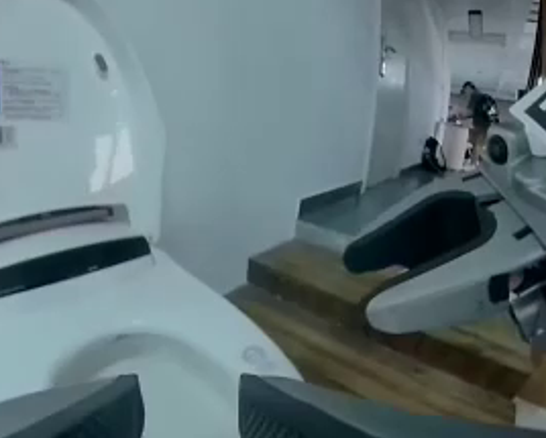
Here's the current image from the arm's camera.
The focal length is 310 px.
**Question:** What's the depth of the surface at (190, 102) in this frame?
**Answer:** That's 0.825 metres.

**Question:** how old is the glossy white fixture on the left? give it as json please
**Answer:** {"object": "glossy white fixture", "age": null, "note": "can't tell from a photo"}

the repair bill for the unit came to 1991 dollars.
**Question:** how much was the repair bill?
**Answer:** 1991 dollars

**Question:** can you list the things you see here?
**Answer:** there's a glossy white toilet-like fixture, some wood-look steps, a pale wall, a door, a grey and black robotic gripper, and a person in the background.

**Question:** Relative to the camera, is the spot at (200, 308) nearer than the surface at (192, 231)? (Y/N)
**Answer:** Y

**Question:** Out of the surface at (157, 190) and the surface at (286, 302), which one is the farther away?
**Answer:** My answer is the surface at (286, 302).

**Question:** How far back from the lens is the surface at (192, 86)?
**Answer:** It's about 0.814 metres away.

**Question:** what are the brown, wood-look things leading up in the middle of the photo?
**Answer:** they're steps with a wood-look surface.

